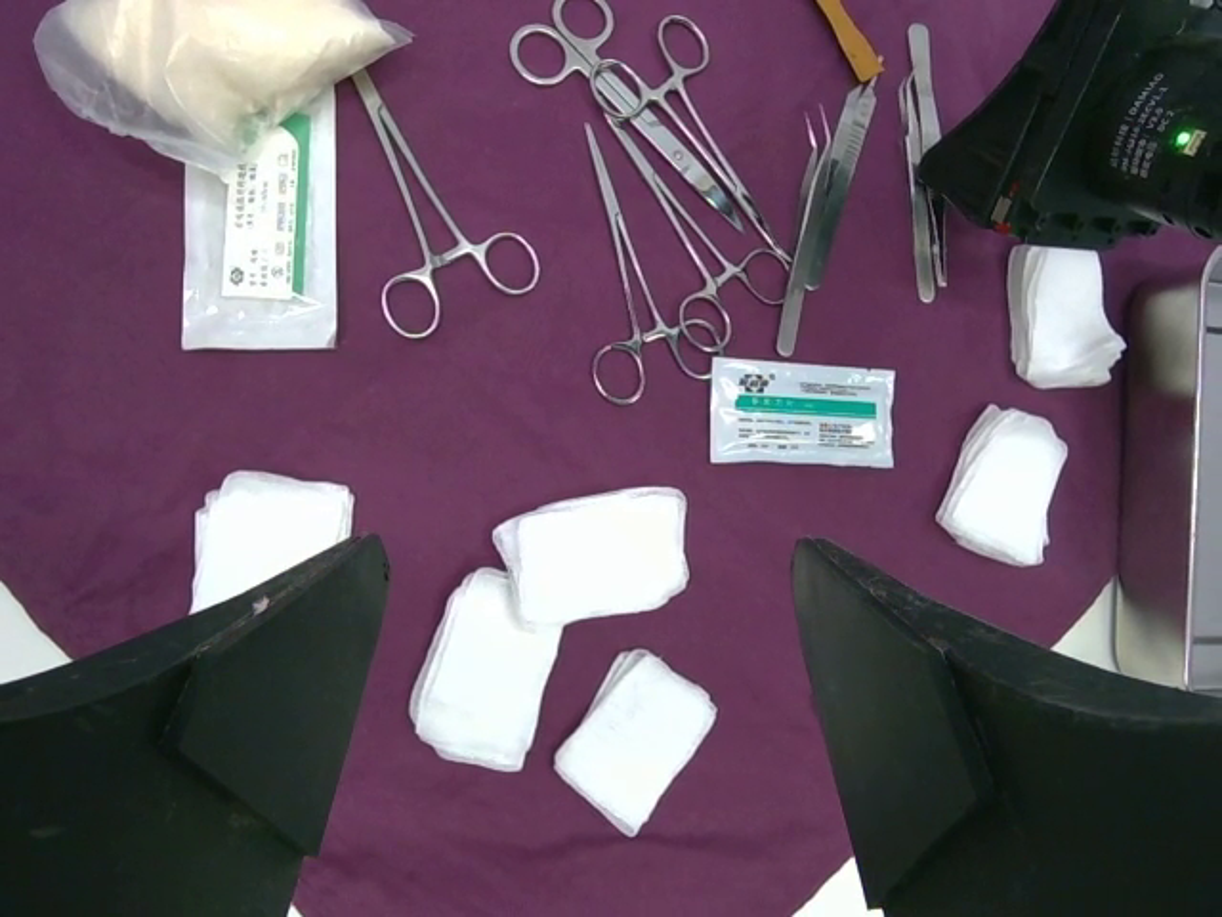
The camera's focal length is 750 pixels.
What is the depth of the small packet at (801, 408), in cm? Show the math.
Real size: about 4.6 cm
Edges: (800, 463), (803, 366)
Apparent size = sqrt((803 - 800)^2 + (463 - 366)^2) = 97 px
Distance = focal length * real size / apparent size = 750 * 4.6 / 97 = 35.6 cm
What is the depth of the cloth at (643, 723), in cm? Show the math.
Real size: about 6.6 cm
Edges: (590, 800), (677, 675)
Apparent size = sqrt((677 - 590)^2 + (800 - 675)^2) = 152 px
Distance = focal length * real size / apparent size = 750 * 6.6 / 152 = 32.6 cm
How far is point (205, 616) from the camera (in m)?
0.102
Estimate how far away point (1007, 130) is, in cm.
30.6
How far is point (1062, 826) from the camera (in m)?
0.062
